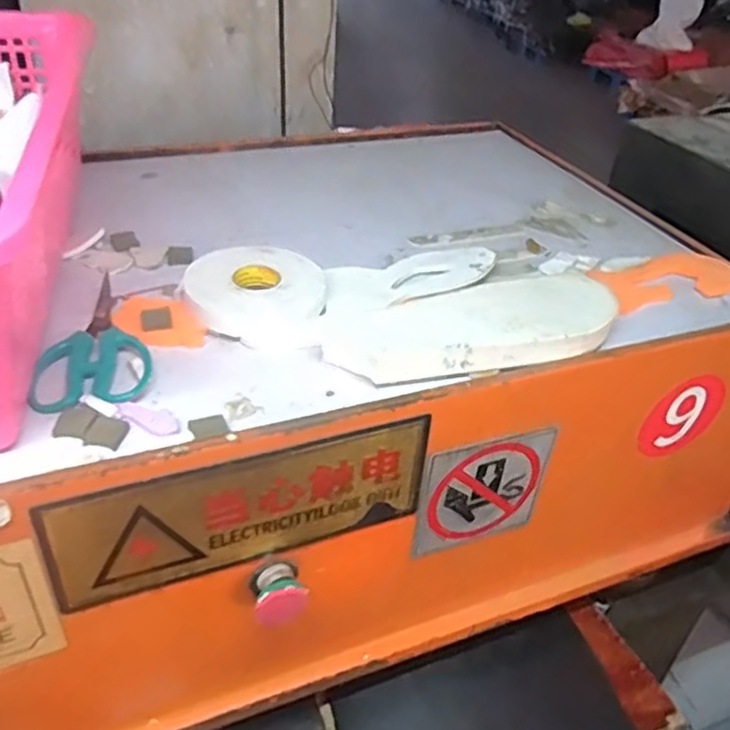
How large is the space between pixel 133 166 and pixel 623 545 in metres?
0.714

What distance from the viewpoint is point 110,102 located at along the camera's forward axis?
1.495 metres

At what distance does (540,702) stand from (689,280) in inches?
17.85

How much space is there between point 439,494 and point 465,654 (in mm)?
271

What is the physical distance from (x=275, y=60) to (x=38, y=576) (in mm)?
1294

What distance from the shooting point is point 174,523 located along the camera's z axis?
19.52 inches

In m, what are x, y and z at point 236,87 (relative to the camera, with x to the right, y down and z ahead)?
(-0.275, -0.595, 1.535)

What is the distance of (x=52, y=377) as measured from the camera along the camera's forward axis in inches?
21.02

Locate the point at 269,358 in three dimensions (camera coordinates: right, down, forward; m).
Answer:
(-0.076, -0.005, 0.568)

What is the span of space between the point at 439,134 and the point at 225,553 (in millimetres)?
715

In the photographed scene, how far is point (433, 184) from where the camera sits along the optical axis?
88.2 cm

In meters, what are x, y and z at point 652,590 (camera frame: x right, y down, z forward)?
(0.354, 0.278, 0.881)

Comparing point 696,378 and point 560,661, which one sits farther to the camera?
point 560,661

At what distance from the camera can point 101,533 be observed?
47.7 cm

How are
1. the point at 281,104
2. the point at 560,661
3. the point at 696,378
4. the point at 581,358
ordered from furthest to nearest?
1. the point at 281,104
2. the point at 560,661
3. the point at 696,378
4. the point at 581,358

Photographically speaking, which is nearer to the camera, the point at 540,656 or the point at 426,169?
the point at 540,656

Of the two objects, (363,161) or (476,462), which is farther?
(363,161)

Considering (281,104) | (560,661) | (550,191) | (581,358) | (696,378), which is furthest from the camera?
(281,104)

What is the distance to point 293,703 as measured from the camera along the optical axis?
66.5cm

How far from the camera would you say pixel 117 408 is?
506 mm

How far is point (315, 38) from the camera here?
149.2cm

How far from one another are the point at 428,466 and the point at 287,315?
0.171m

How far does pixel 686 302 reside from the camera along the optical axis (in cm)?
69.3
